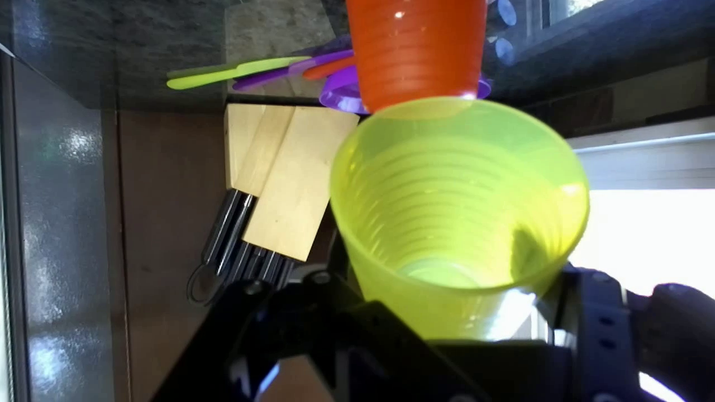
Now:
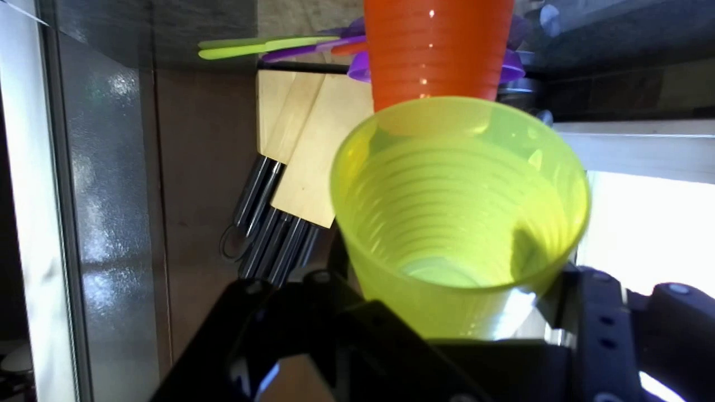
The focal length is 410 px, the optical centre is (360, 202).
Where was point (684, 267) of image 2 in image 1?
[657, 276]
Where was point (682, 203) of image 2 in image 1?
[646, 213]
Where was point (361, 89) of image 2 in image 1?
[331, 120]
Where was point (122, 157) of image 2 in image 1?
[79, 201]
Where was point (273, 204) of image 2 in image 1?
[246, 238]
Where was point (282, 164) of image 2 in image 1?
[254, 197]
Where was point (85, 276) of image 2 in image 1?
[31, 337]
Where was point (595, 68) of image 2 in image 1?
[551, 90]
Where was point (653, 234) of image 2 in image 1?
[623, 247]
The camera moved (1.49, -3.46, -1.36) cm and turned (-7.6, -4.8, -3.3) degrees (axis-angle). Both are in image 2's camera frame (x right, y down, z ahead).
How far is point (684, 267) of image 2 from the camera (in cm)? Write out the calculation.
Same point in image 1: (657, 276)
Lens distortion: small
Without the rotation = (657, 276) rotated by (7.6, 4.8, 3.3) degrees = (703, 243)
Disparity in y = 243 - 267 = -24 px
Pixels from centre = 243 - 202 = 41 px
Depth = (focal length · move down - pixels from centre · move ahead) / disparity = (410 · (-3.46) - 41 · (-1.36)) / (-24) = (-1418.6 - (-55.76)) / (-24) = -1362.84 / (-24) = 56.8 cm
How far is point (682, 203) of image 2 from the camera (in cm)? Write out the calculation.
Same point in image 1: (646, 213)
Lens distortion: small
Without the rotation = (646, 213) rotated by (7.6, 4.8, 3.3) degrees = (702, 176)
Disparity in y = 176 - 203 = -27 px
Pixels from centre = 176 - 202 = -26 px
Depth = (focal length · move down - pixels from centre · move ahead) / disparity = (410 · (-3.46) - (-26) · (-1.36)) / (-27) = (-1418.6 - 35.36) / (-27) = -1453.96 / (-27) = 53.9 cm
